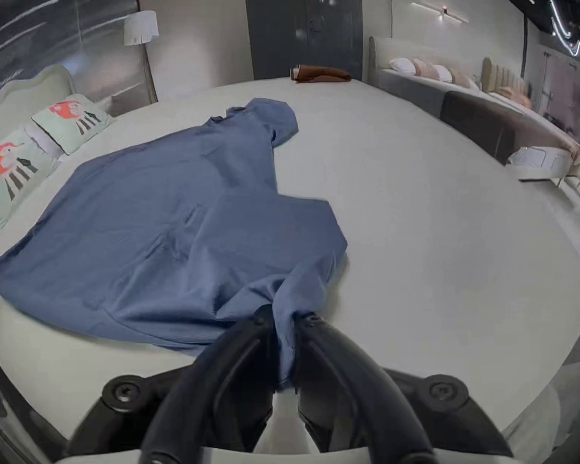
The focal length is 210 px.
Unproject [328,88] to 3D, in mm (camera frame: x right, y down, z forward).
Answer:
(152, -563, 705)

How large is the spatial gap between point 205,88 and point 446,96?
2.669 meters

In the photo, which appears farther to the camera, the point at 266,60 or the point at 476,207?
the point at 266,60

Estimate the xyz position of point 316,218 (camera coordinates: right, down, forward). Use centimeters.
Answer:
(2.5, -1.3, 20.0)

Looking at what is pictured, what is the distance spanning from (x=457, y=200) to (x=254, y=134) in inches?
13.23

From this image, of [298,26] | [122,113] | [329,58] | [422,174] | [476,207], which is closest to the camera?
[476,207]

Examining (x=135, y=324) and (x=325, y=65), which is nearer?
(x=135, y=324)

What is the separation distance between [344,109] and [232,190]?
40.6 cm

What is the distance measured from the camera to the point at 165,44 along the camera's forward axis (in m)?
1.625

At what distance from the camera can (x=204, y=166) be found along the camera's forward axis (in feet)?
0.891

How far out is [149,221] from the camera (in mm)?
202

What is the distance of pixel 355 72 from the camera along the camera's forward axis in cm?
224.6

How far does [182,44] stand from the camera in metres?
1.686

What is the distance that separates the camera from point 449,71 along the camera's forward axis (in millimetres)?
1710

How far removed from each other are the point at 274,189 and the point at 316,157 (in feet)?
0.312

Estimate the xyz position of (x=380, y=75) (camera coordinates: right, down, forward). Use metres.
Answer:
(1.148, -1.941, 2.038)

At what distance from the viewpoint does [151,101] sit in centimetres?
197.5

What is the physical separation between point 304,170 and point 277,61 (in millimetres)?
2736

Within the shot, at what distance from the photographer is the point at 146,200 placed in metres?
0.231

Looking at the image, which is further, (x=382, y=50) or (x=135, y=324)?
(x=382, y=50)

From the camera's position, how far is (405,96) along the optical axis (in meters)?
1.667

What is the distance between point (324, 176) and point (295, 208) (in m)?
0.073

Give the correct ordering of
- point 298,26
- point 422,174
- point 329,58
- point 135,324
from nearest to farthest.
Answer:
point 135,324 < point 422,174 < point 298,26 < point 329,58
